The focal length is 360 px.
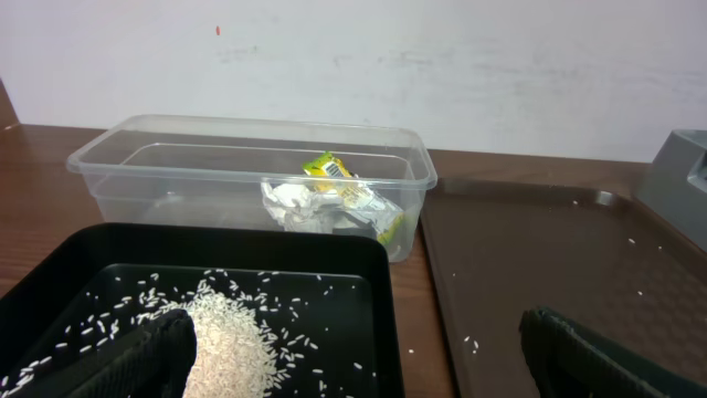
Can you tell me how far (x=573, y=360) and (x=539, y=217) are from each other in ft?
1.400

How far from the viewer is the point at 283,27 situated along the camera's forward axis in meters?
0.528

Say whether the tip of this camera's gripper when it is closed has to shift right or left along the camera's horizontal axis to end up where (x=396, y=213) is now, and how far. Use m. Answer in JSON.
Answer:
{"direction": "right", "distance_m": 0.037}

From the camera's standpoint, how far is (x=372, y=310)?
1.006ft

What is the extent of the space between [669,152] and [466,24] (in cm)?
32.3

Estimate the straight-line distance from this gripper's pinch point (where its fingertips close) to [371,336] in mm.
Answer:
204

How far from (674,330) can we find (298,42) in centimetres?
55.4

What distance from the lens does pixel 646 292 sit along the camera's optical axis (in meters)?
0.348

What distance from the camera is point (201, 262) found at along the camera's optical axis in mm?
334

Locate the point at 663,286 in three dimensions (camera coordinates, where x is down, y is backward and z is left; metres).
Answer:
(0.088, -0.357, -0.310)

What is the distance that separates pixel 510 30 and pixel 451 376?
0.491 meters

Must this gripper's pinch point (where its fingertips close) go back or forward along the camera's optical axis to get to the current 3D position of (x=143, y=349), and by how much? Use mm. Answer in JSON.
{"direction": "back", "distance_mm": 20}

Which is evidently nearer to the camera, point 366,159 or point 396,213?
point 396,213

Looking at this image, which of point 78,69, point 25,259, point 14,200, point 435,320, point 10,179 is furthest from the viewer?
point 78,69

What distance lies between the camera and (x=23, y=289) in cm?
25.5

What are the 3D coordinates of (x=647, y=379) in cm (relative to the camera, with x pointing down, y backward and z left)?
(3.1, -6.2, -5.1)

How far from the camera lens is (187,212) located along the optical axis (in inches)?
12.66

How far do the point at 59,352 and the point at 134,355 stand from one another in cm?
25.8

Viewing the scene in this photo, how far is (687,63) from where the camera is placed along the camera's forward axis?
55.4 centimetres

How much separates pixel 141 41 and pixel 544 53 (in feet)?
2.012

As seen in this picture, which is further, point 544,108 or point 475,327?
point 544,108

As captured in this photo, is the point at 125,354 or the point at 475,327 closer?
the point at 125,354

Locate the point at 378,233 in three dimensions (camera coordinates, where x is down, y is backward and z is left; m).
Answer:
(0.032, -0.337, -0.021)

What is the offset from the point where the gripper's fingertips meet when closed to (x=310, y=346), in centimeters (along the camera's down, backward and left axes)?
(7.8, -17.7, 3.3)

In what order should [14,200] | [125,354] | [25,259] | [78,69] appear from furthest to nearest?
[78,69]
[14,200]
[25,259]
[125,354]

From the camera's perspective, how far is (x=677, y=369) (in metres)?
0.276

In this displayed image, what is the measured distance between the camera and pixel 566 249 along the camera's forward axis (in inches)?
15.80
